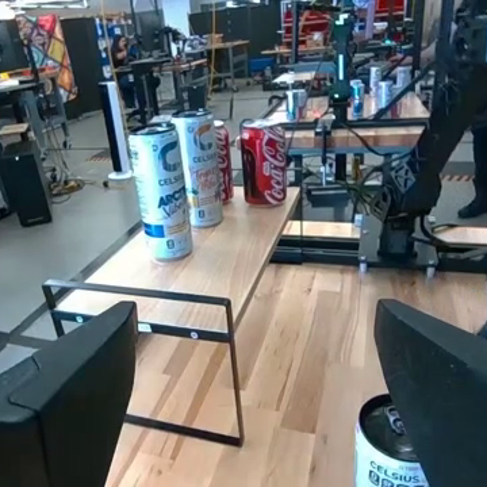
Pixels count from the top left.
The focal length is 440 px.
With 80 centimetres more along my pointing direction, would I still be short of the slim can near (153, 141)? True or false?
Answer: False.
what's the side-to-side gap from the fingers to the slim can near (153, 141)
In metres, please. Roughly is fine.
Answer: 0.08 left
